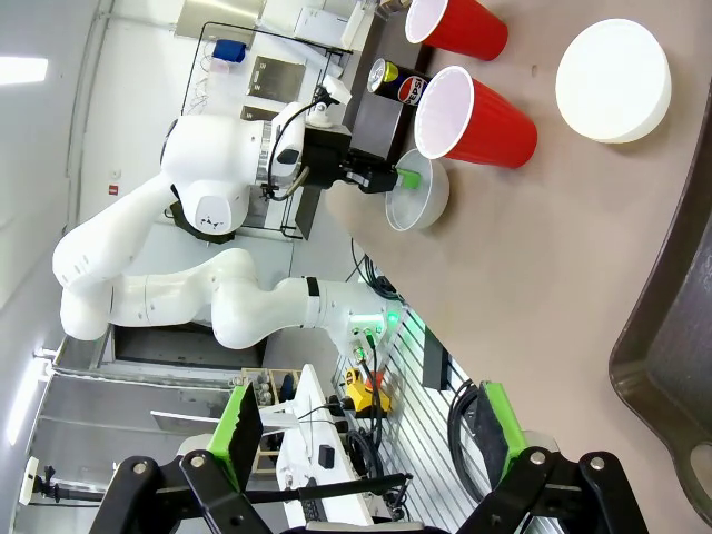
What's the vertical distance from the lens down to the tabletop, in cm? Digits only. 32.4
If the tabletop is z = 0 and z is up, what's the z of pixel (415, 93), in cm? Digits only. 5.6
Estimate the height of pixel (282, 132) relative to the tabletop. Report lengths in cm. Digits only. 22.7
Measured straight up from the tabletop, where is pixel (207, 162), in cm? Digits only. 30.8
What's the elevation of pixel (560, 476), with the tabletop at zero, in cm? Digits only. 23.3
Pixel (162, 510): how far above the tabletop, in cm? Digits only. 32.7
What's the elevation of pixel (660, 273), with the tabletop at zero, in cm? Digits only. 2.8
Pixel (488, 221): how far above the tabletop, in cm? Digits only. 0.0
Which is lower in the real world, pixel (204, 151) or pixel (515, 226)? pixel (515, 226)
